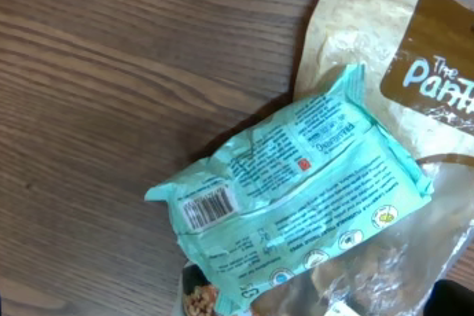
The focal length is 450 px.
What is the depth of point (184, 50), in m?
0.26
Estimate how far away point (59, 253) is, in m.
0.28
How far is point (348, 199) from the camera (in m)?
0.21
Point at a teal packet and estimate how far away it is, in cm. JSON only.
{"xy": [312, 180], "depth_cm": 21.4}
